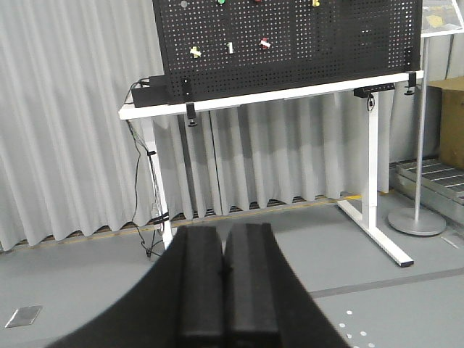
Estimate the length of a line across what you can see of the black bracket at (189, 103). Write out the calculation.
True size ≈ 17.6 cm
Endpoints: (185, 77), (193, 126)
Size in pixels = √((193 - 185)² + (126 - 77)²) = 50 px
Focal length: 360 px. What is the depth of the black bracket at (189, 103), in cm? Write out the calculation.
Distance = focal length · true size / size in pixels = 360 · 17.6 / 50 = 126.7 cm
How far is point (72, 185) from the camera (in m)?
2.02
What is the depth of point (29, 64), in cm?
187.6
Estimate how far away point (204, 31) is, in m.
1.24
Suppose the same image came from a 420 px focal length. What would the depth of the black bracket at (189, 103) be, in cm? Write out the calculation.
Distance = focal length · true size / size in pixels = 420 · 17.6 / 50 = 147.8 cm
